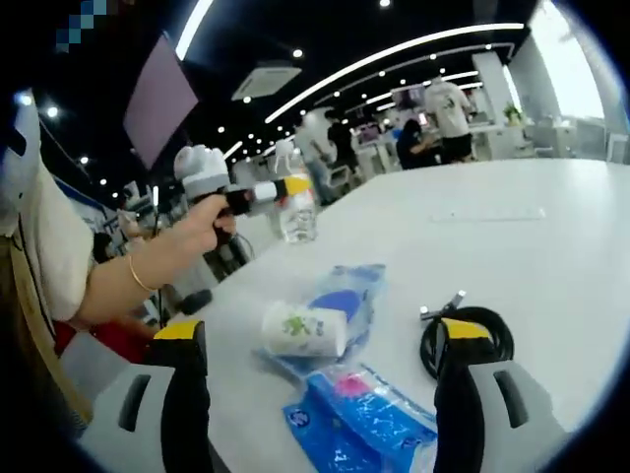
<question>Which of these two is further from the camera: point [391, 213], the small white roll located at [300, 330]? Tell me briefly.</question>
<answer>Farther: point [391, 213]</answer>
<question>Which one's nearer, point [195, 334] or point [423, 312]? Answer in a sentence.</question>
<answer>Point [195, 334] is the nearer one.</answer>
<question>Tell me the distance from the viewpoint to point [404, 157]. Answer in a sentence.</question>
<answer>It's roughly 223.5 cm from the lens.</answer>
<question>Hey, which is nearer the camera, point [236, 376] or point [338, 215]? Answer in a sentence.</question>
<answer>Point [236, 376] is in front.</answer>
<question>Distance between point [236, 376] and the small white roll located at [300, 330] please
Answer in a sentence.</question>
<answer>They're about 14.2 cm apart.</answer>
